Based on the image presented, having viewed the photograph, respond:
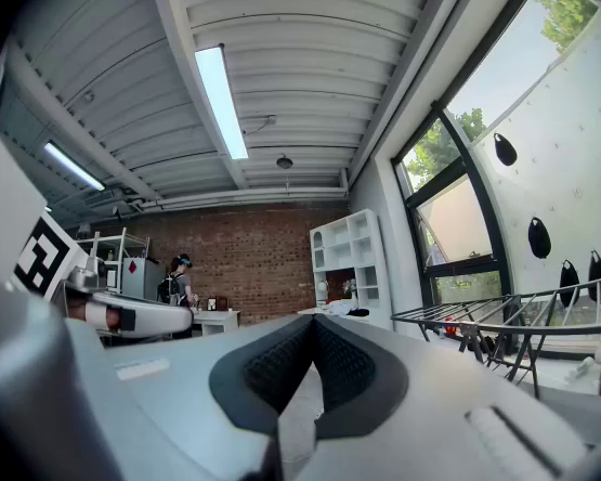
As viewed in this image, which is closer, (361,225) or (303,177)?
(361,225)

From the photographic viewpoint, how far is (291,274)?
2637 millimetres

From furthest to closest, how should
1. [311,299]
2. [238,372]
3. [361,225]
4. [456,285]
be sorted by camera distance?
[311,299] > [361,225] > [456,285] > [238,372]

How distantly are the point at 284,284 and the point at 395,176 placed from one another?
7.520 ft

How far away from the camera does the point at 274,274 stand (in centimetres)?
262.2

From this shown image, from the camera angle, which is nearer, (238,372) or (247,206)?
(238,372)

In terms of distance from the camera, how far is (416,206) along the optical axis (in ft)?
5.333

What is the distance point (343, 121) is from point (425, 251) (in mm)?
1832

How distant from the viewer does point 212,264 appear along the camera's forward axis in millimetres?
2613

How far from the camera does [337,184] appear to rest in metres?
2.990

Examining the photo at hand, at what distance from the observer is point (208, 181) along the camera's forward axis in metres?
2.666

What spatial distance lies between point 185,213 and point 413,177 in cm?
377.7

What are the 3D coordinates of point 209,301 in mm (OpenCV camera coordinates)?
(-1492, 1001, 2445)

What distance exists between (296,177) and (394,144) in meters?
1.698

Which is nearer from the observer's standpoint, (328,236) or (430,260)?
(430,260)

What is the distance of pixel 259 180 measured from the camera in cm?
281.5

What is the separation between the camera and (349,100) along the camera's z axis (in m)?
1.388

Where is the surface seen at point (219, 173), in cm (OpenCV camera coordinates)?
(-138.6, -110.7, 251.3)

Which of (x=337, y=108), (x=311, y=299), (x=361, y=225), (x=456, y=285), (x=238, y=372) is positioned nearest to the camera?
(x=238, y=372)

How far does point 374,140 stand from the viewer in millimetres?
1710

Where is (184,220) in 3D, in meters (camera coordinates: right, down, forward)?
(-2.195, -0.357, 2.765)

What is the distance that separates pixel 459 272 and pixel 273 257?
96.62 inches

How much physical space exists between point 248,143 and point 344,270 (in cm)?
239.5
